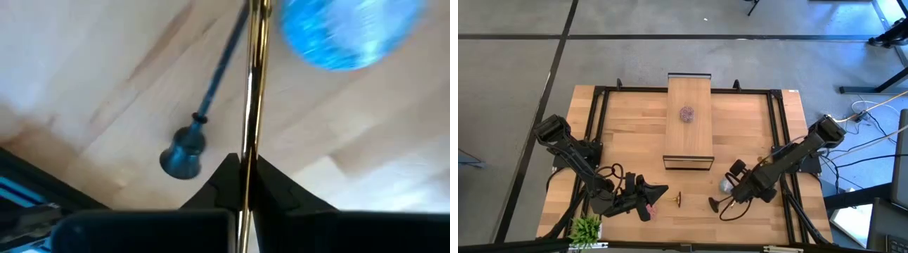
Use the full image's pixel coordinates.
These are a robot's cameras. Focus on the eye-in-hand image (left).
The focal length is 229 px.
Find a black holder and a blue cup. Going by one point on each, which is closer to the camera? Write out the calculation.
Black holder: pixel (184, 152), depth ≈ 16.7 cm
Blue cup: pixel (349, 32), depth ≈ 10.6 cm
Compare the depths: 10.6 < 16.7
Closer to the camera: blue cup
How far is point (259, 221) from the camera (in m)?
0.082
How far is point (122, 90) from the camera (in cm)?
15.9
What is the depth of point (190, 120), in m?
0.173
